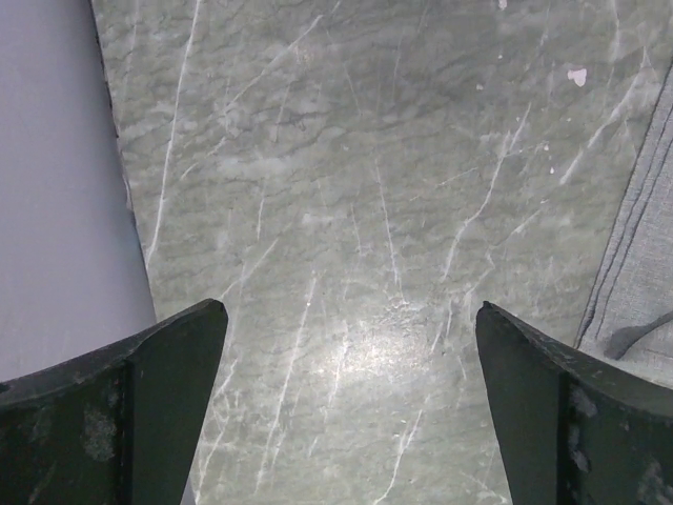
Prompt: What distance separates point (177, 190) from the camera?
Response: 345mm.

Prompt: What distance separates point (163, 177) from the camera?
Response: 345mm.

Prompt: What distance separates point (433, 419) from the camera?
Response: 348mm.

Prompt: What distance separates point (31, 356) from the camera?
Response: 281mm.

